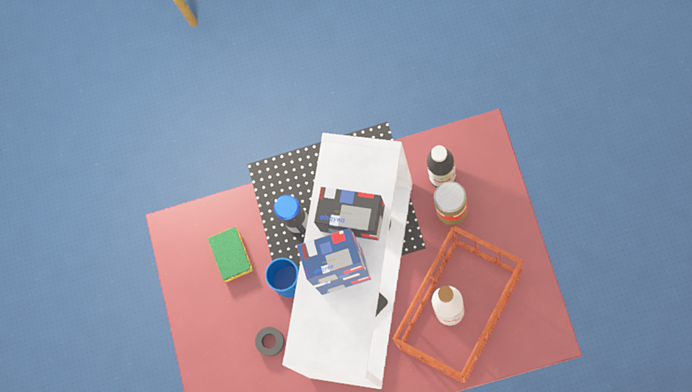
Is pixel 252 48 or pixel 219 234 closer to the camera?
pixel 219 234

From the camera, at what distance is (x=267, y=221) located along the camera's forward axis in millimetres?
2250

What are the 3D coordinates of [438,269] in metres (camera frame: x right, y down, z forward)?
(0.197, 0.157, 2.165)

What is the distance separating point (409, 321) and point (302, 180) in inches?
16.40

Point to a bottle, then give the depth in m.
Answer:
(441, 166), 2.078 m

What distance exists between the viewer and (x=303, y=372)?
2.010 m

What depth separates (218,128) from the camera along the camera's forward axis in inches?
122.44

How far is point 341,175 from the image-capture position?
1944mm

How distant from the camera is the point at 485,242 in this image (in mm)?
2032

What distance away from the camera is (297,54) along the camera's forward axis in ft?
10.292

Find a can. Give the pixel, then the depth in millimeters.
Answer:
[291,213], 2107 millimeters

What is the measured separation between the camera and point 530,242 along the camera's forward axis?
2.161 meters

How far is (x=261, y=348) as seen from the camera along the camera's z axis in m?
2.162

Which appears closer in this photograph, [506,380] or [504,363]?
[504,363]

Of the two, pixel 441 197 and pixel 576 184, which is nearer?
pixel 441 197

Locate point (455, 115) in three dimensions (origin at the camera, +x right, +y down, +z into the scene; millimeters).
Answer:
(325, -238, 3019)

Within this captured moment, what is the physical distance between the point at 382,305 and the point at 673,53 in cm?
137.4

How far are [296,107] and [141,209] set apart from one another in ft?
1.841

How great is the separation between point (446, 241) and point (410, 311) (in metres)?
0.158
